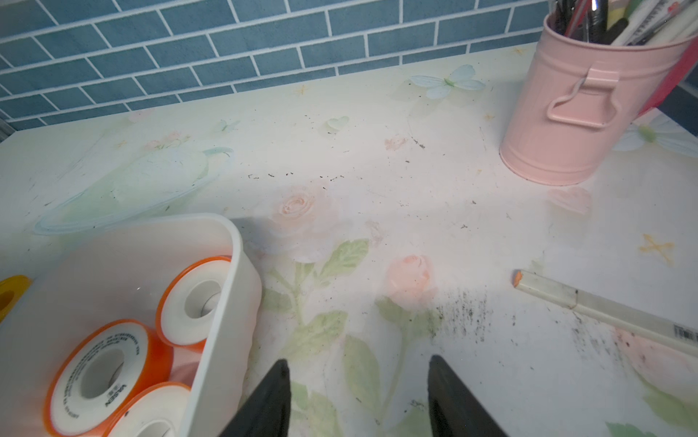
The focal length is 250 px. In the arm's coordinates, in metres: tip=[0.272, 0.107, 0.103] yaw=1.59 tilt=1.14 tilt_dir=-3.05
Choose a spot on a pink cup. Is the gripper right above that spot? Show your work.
Pink cup: pixel (590, 85)
Going straight down, the gripper lands at: (376, 397)
Gap right in the image ≈ 0.175 m
Gap up in the image ≈ 0.170 m
Image right, in the arm's axes = (cos(yaw), sin(yaw)) = (cos(1.59), sin(1.59)) = (-0.019, 1.000)
Image up, in the arm's axes = (-sin(yaw), cos(yaw)) = (-1.000, -0.019)
Move = gap right × image right + gap up × image up = 0.175 × (-0.019, 1.000) + 0.170 × (-1.000, -0.019) = (-0.173, 0.172) m
New position = tip + move = (0.272, 0.107) + (-0.173, 0.172) = (0.099, 0.279) m
Length of the move = √((-0.173)² + 0.172²) = 0.244 m
Lined up (within 0.02 m)? 0.244 ≥ 0.02, so no
